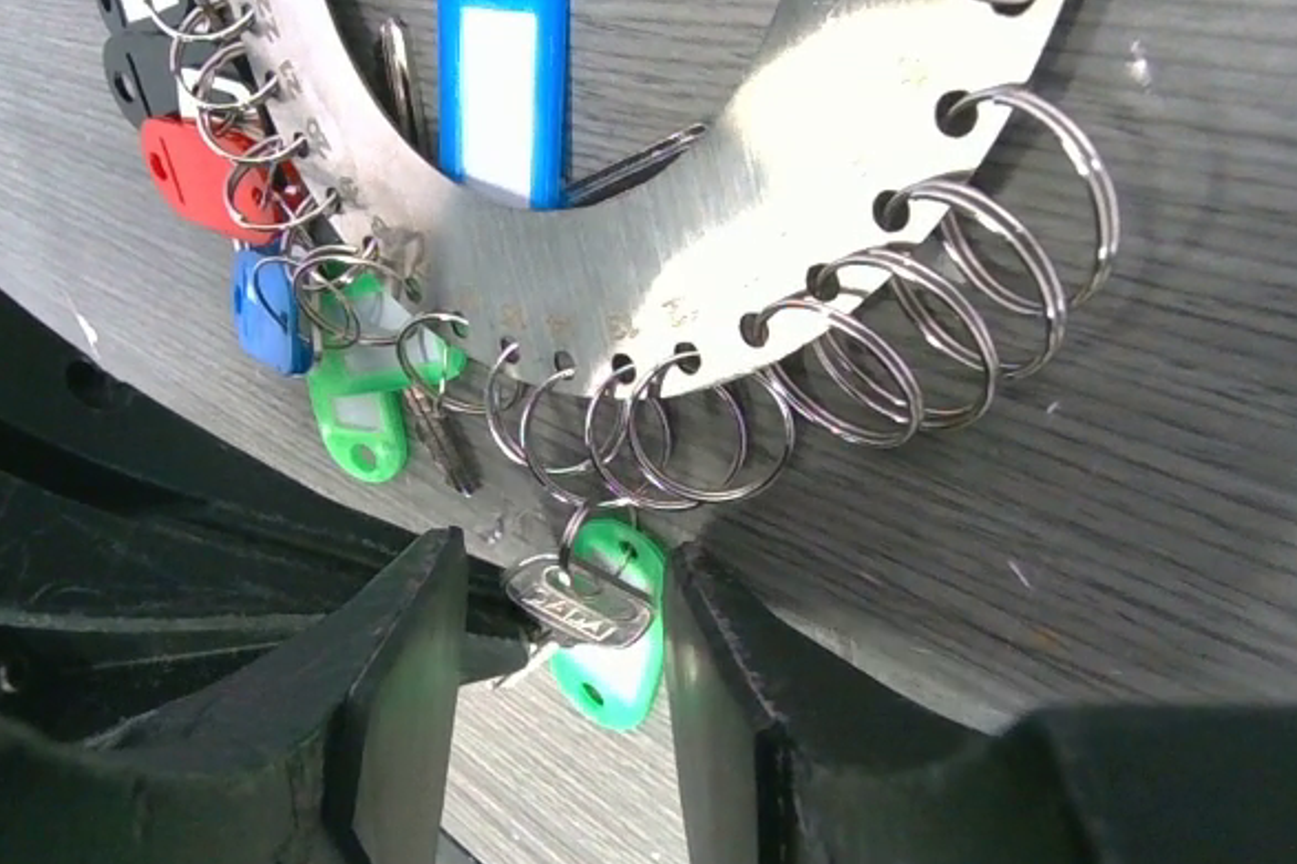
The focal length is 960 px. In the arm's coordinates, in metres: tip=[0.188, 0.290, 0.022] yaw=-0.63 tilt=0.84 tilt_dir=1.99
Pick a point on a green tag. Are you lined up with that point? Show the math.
Green tag: at (608, 677)
Spot straight below the gripper: (602, 536)
Offset right in the picture ≈ 0.002 m
Offset up in the picture ≈ -0.030 m
Picture right, in the arm's axes = (cos(yaw), sin(yaw)) = (cos(-0.63), sin(-0.63)) = (0.808, -0.589)
Picture up, in the arm's axes = (-sin(yaw), cos(yaw)) = (0.589, 0.808)
Move = offset right · picture right + offset up · picture up = 0.002 · (0.808, -0.589) + (-0.030) · (0.589, 0.808) = (-0.016, -0.025) m
Target = tip + move = (0.188, 0.290) + (-0.016, -0.025) = (0.172, 0.265) m
Distance to move = √((-0.016)² + (-0.025)²) = 0.030 m
Lined up (within 0.02 m)? 0.030 ≥ 0.02, so no
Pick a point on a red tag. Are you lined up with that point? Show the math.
Red tag: at (184, 166)
Spot straight below the gripper: (602, 536)
Offset right in the picture ≈ -0.106 m
Offset up in the picture ≈ 0.045 m
Picture right, in the arm's axes = (cos(yaw), sin(yaw)) = (cos(-0.63), sin(-0.63)) = (0.808, -0.589)
Picture up, in the arm's axes = (-sin(yaw), cos(yaw)) = (0.589, 0.808)
Move = offset right · picture right + offset up · picture up = -0.106 · (0.808, -0.589) + 0.045 · (0.589, 0.808) = (-0.059, 0.099) m
Target = tip + move = (0.188, 0.290) + (-0.059, 0.099) = (0.129, 0.389) m
Distance to move = √((-0.059)² + 0.099²) = 0.115 m
Lined up (within 0.02 m)? 0.115 ≥ 0.02, so no
